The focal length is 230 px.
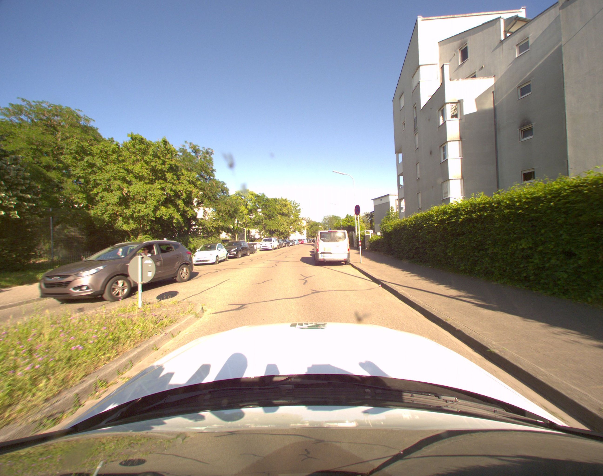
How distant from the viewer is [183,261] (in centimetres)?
882

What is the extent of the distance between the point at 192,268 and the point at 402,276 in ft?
27.2

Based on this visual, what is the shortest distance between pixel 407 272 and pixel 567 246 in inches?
172

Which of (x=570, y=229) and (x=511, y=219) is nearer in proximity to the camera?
(x=570, y=229)

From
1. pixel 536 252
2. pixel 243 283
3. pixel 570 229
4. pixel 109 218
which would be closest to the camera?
pixel 570 229

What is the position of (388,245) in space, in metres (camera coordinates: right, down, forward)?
(5.55, 0.60, 15.11)

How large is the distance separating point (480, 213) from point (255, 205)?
55.4 meters

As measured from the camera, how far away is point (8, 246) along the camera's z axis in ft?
33.5

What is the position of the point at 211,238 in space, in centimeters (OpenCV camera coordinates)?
(-1052, 19, 2524)

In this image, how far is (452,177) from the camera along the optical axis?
15.9 m

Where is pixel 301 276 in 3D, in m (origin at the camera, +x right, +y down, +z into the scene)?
(-0.18, 1.60, 9.17)

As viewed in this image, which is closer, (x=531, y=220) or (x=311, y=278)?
(x=531, y=220)

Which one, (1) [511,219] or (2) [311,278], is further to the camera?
(2) [311,278]

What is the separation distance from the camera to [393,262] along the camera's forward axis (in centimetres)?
1140

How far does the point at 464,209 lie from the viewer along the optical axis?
305 inches

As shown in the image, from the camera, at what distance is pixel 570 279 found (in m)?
4.52

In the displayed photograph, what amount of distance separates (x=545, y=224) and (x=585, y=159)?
9.95 metres

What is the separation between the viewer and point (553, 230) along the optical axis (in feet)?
15.7

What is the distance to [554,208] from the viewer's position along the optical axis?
471 centimetres

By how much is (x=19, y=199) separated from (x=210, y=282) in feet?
29.5

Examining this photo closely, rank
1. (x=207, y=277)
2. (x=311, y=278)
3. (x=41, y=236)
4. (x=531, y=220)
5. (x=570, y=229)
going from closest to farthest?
(x=570, y=229) → (x=531, y=220) → (x=311, y=278) → (x=207, y=277) → (x=41, y=236)

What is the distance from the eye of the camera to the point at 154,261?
194 inches

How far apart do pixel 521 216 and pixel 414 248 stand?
17.8 ft
